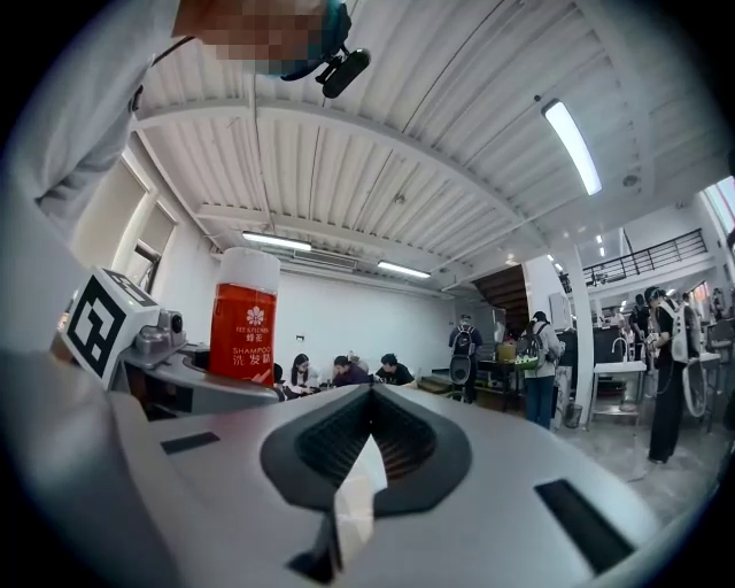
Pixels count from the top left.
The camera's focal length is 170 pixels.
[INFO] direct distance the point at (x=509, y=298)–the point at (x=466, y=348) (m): 2.09
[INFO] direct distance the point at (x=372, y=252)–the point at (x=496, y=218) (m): 2.29
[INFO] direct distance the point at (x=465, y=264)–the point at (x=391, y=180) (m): 2.74
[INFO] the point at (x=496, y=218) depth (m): 2.08
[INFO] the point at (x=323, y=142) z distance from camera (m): 1.36
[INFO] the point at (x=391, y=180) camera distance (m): 1.80
